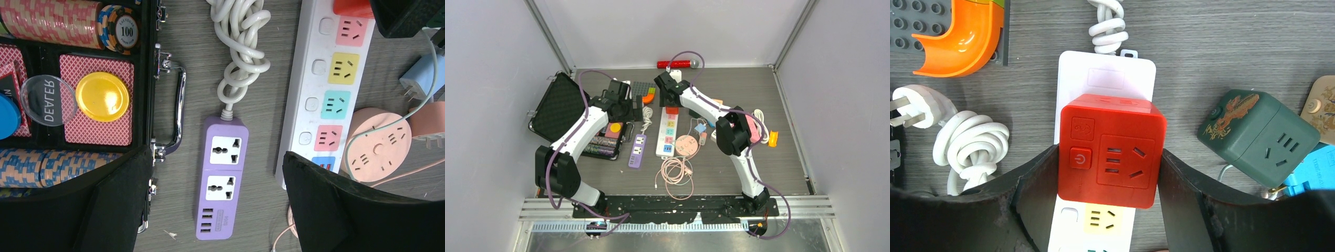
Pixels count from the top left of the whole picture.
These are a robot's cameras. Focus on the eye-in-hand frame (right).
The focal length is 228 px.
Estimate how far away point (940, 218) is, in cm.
4.8
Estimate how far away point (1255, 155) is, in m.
0.166
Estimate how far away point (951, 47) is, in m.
0.185
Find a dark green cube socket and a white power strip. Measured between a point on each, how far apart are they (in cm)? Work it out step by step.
Dark green cube socket: pixel (1258, 134), depth ≈ 16.3 cm
White power strip: pixel (1104, 78), depth ≈ 18.3 cm
Gap across the image ≈ 12.0 cm
Depth gap = 18.3 - 16.3 = 2.0 cm
Straight-line distance = √(gap across the image² + depth gap²) = √(12.0² + 2.0²) = 12.2 cm
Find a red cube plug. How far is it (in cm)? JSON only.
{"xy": [1109, 149], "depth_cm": 12.9}
